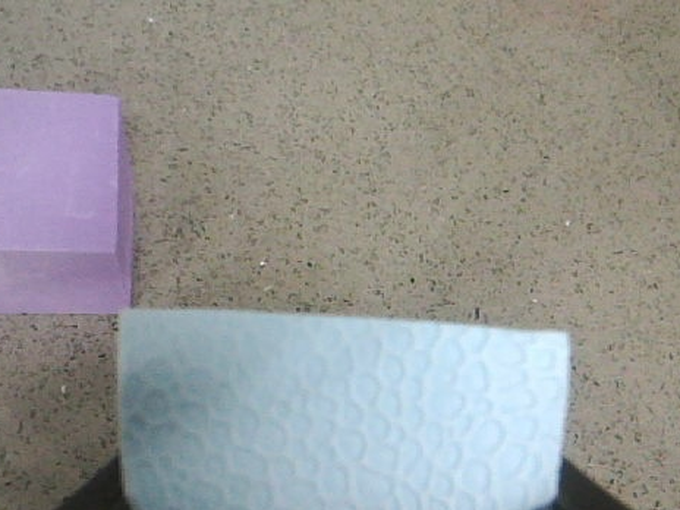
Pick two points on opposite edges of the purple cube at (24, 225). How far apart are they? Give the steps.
Physical size: about 8.0 cm
Edge pixels: (24, 90), (24, 312)
Size in the image = 312 - 90 = 222 px
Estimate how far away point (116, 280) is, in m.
0.252
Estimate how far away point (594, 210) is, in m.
0.347
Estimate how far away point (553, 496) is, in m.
0.095
